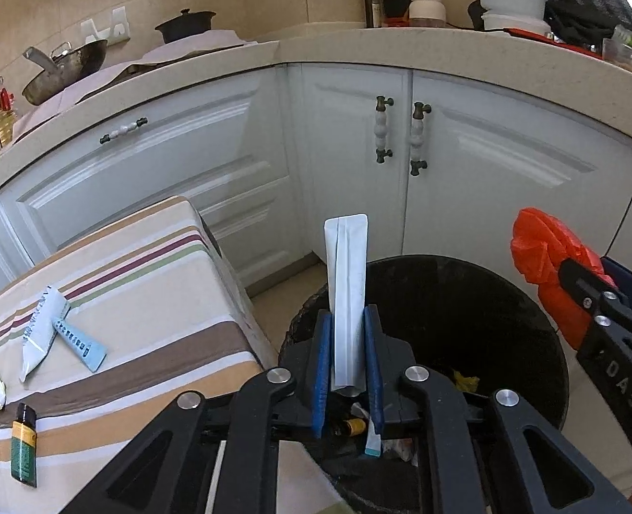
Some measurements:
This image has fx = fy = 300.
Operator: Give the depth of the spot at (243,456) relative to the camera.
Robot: The spot at (243,456) sits about 5.0 cm away.
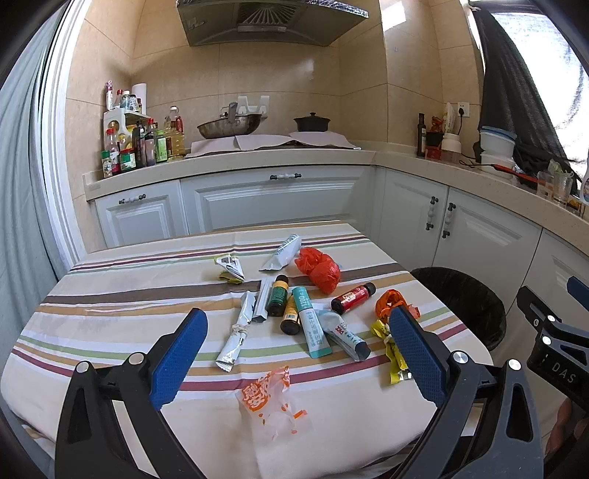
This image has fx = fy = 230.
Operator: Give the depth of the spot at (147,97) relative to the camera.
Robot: The spot at (147,97) sits about 89.6 cm away.
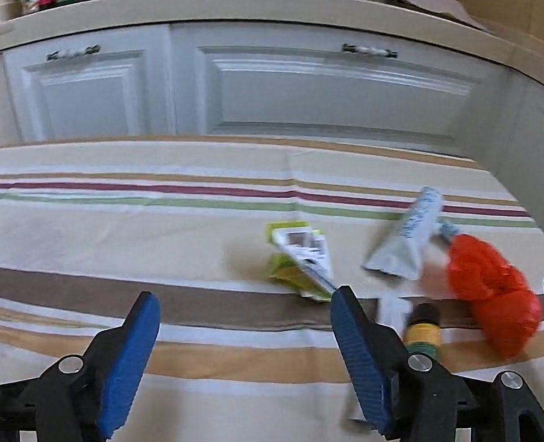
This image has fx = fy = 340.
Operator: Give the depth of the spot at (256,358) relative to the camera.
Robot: The spot at (256,358) sits about 18.1 cm away.
